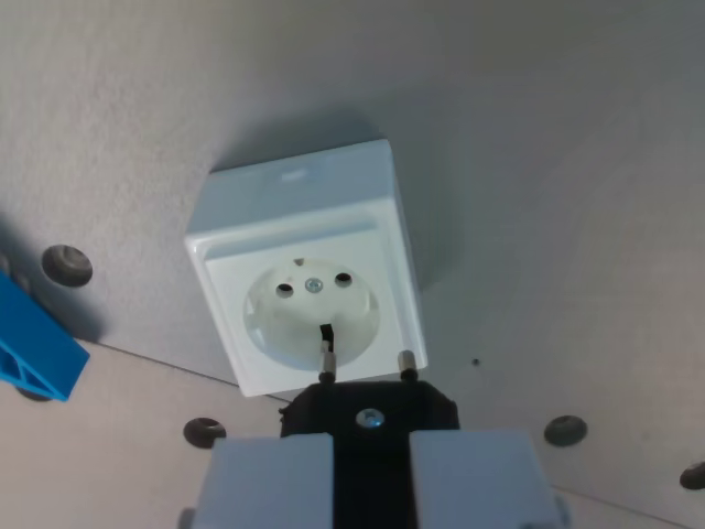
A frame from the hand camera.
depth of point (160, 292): 25.2 centimeters
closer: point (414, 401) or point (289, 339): point (414, 401)
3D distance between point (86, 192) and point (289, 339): 8.6 centimeters
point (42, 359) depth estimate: 23.6 centimeters
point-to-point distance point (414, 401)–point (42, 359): 16.5 centimeters
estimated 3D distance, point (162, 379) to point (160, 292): 4.1 centimeters
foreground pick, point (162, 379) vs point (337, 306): point (337, 306)
